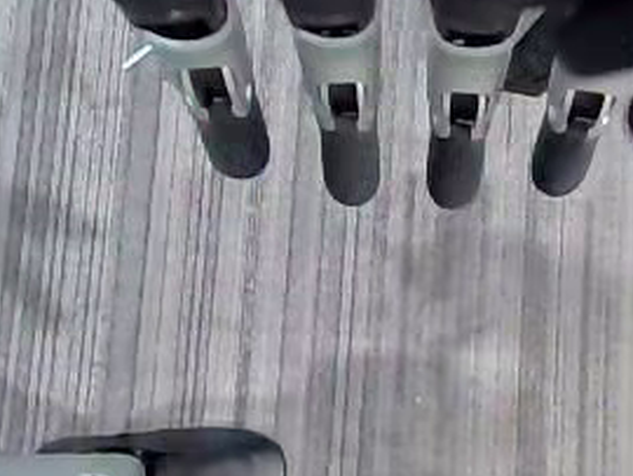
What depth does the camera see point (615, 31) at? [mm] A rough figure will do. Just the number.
65
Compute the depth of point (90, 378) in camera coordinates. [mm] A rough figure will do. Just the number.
596
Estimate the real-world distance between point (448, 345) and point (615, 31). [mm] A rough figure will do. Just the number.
578
